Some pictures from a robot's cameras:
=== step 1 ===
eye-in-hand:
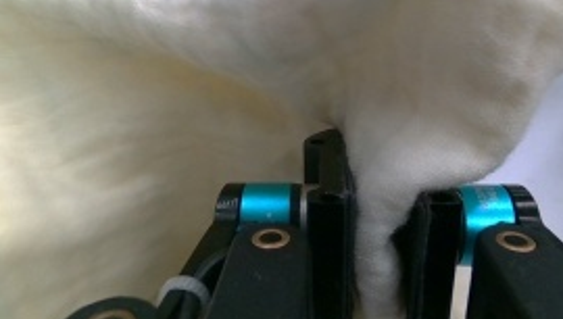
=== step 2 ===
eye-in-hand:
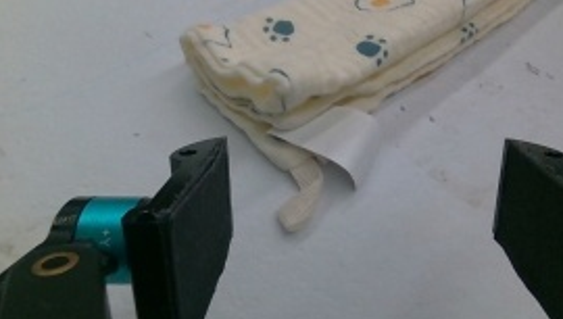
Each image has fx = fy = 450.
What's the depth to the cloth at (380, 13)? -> About 21.1 centimetres.
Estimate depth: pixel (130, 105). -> About 20.3 centimetres.
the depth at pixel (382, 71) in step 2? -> About 20.2 centimetres.
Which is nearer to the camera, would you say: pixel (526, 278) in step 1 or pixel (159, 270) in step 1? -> Pixel (526, 278) in step 1.
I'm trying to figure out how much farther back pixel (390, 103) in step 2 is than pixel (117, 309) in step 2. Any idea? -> About 7.0 centimetres.
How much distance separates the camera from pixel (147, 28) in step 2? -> About 23.6 centimetres.
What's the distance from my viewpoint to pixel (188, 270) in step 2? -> About 8.0 centimetres.
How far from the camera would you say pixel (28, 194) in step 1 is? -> About 10.4 centimetres.
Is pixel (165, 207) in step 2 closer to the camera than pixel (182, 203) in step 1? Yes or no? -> Yes.
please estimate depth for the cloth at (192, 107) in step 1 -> About 12.6 centimetres.
